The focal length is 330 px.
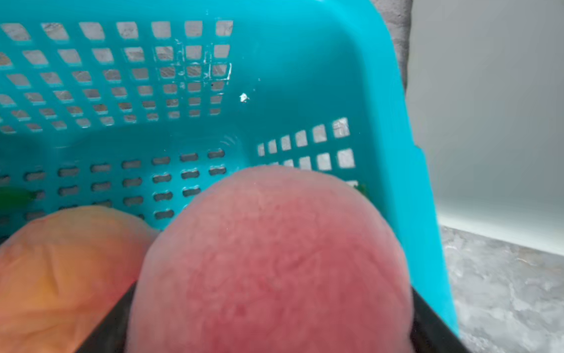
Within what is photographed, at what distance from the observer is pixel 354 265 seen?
78mm

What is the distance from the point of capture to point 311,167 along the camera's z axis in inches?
5.90

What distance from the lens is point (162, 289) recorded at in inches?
3.02

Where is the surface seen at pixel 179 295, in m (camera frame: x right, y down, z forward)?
(-0.022, 0.023, 0.075)

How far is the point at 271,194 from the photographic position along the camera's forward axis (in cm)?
8.4

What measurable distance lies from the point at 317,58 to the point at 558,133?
88mm

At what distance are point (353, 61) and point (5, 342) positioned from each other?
0.136 m

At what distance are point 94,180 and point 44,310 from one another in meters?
0.076

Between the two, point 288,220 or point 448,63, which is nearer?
point 288,220

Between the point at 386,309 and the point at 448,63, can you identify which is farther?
the point at 448,63

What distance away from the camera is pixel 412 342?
0.273 feet

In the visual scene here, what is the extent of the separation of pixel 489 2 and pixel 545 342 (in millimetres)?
218

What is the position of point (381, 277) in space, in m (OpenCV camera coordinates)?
(0.022, 0.020, 0.080)

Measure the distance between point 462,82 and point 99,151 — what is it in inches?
7.58

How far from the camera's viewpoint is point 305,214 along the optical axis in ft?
0.267

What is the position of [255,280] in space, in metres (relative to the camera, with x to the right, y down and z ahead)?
(-0.006, 0.020, 0.075)

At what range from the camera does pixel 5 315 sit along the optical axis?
0.365 ft

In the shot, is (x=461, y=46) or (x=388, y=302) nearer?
(x=388, y=302)

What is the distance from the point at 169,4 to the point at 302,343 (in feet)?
0.295

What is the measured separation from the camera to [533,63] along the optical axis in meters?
0.130

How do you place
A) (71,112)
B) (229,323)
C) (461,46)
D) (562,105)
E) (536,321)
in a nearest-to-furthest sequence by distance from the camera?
(229,323) → (562,105) → (71,112) → (461,46) → (536,321)

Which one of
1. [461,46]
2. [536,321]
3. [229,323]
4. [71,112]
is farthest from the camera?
[536,321]

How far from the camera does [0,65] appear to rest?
0.110 m
